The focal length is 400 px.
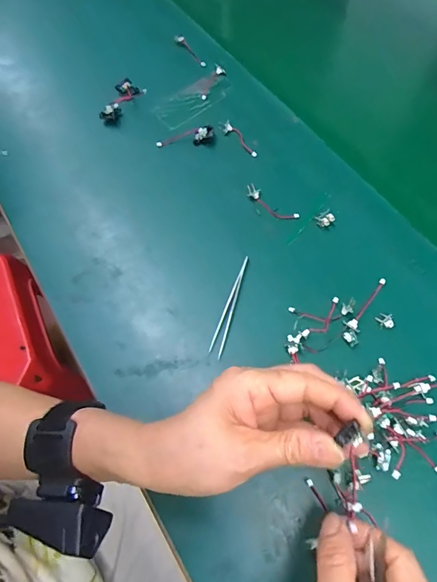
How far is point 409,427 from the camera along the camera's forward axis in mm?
315

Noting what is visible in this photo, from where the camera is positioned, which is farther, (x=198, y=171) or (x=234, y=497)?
(x=198, y=171)

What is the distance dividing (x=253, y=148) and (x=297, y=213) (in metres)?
0.106

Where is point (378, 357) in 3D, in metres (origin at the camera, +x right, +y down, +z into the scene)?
(0.138, 0.057, 0.346)

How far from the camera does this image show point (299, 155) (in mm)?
450

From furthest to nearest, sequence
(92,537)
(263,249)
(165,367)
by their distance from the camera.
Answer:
1. (263,249)
2. (165,367)
3. (92,537)

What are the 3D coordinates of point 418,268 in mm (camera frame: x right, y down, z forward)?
(192, -22, 387)

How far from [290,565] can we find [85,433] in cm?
17.1

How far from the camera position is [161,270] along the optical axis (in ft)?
1.301

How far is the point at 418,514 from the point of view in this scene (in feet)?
0.976

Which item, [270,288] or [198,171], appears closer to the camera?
[270,288]

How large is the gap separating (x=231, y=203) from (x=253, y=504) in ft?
0.924

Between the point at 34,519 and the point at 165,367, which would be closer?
the point at 34,519

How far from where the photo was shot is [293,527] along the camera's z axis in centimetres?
29.3

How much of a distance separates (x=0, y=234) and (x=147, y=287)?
1.389 metres

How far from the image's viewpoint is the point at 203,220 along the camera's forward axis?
0.416 meters

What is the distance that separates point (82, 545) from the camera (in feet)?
0.851

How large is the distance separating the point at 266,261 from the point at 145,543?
1.068 ft

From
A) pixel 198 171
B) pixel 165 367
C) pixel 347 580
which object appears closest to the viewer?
pixel 347 580

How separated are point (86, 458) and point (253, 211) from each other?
0.919ft

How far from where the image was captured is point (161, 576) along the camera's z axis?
442 millimetres

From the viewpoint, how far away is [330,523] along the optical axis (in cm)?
25.4

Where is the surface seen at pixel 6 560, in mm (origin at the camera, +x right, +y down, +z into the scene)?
(-178, 226, 338)
